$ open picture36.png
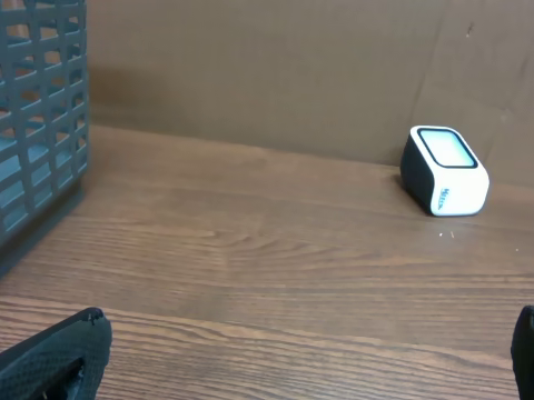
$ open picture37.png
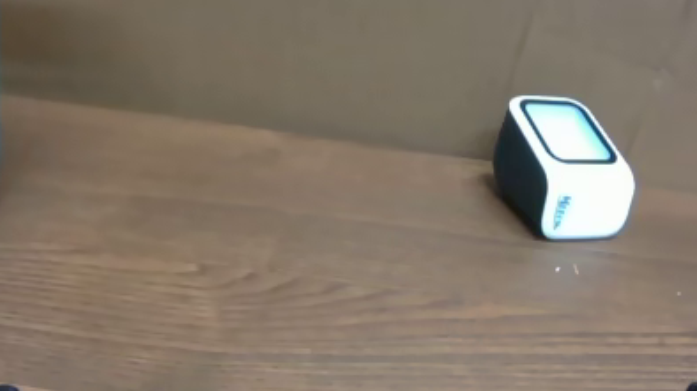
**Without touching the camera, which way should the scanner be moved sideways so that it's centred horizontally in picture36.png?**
left

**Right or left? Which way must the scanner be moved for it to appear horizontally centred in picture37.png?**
left

